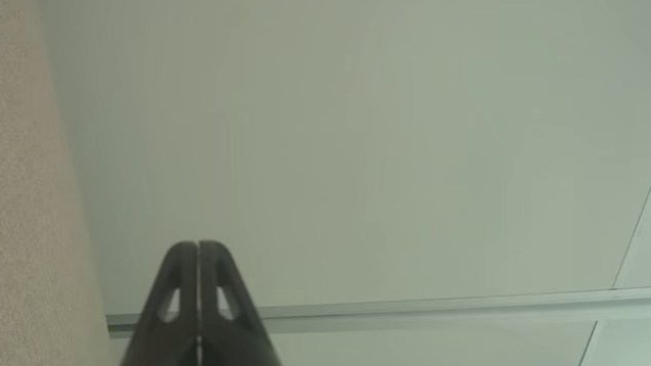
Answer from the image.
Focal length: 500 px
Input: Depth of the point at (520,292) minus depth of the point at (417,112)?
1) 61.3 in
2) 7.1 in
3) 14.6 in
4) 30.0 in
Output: 2)
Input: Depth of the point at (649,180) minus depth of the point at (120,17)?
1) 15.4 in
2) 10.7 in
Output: 2)
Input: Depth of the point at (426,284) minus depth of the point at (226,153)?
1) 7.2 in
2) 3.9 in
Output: 1)
